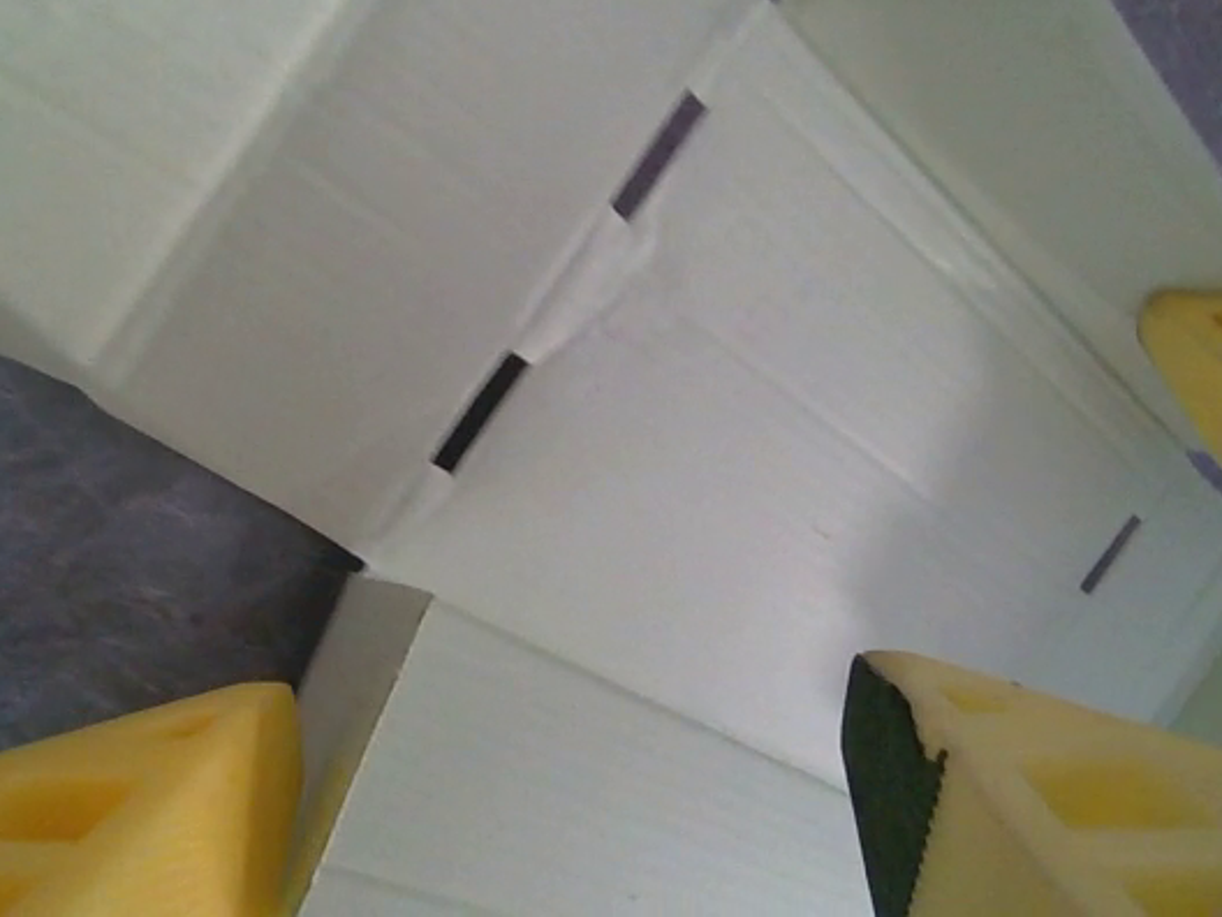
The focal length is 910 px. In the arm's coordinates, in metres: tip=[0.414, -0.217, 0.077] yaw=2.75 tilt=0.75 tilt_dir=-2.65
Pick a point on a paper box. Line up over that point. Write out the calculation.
Paper box: at (674, 316)
Going straight down, the gripper lands at: (411, 629)
Error right in the picture ~ 0.043 m
Error up in the picture ~ 0.049 m
Picture right, in the arm's axes = (cos(yaw), sin(yaw)) = (cos(2.75), sin(2.75)) = (-0.924, 0.382)
Picture up, in the arm's axes = (-sin(yaw), cos(yaw)) = (-0.382, -0.924)
Move = error right * picture right + error up * picture up = 0.043 * (-0.924, 0.382) + 0.049 * (-0.382, -0.924) = (-0.058, -0.029) m
Goal = tip + move = (0.414, -0.217) + (-0.058, -0.029) = (0.356, -0.246) m
Length of the move = sqrt((-0.058)**2 + (-0.029)**2) = 0.065 m
Lined up already (within 0.02 m)? 0.065 >= 0.02, so no
